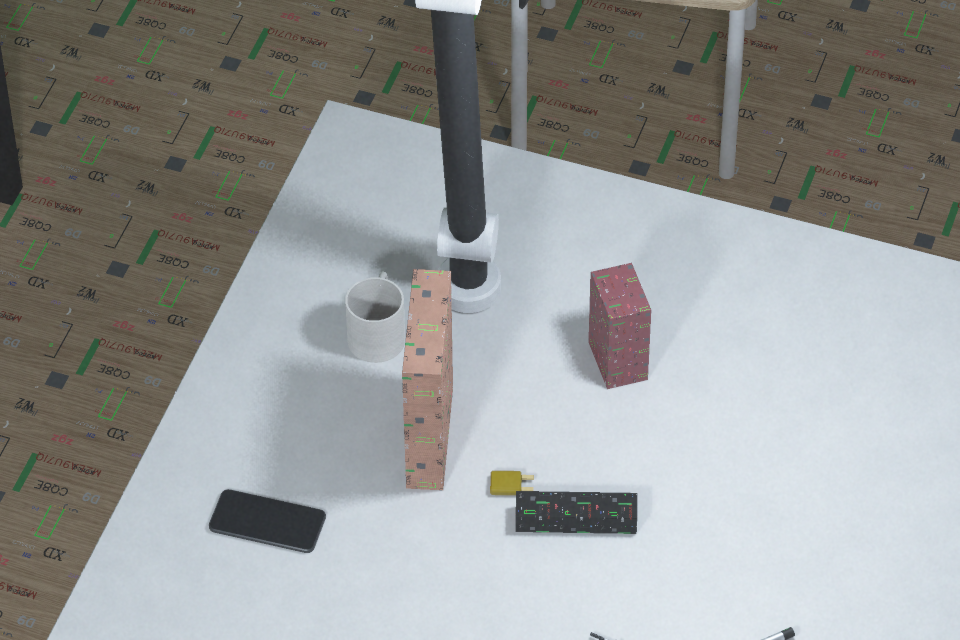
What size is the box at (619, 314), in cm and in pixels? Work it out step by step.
Physical size ≈ 18.7 cm
Edge pixels: (618, 386), (621, 265)
Apparent size = √((621 - 618)² + (386 - 265)²) = 121 px
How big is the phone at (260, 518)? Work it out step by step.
Physical size ≈ 15.8 cm
Edge pixels: (215, 509), (320, 532)
Apparent size = √((320 - 215)² + (532 - 509)²) = 107 px
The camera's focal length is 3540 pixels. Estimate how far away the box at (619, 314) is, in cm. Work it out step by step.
Depth = focal length × physical size / apparent size = 3540 × 18.7 / 121 = 547.1 cm
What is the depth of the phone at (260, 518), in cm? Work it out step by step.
Depth = focal length × physical size / apparent size = 3540 × 15.8 / 107 = 522.7 cm
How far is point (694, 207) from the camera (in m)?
5.459
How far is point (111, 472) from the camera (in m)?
5.988
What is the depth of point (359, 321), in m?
5.200
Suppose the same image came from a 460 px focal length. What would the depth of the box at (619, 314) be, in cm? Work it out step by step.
Depth = focal length × physical size / apparent size = 460 × 18.7 / 121 = 71.1 cm
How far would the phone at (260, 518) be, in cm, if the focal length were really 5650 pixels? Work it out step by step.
Depth = focal length × physical size / apparent size = 5650 × 15.8 / 107 = 834.3 cm
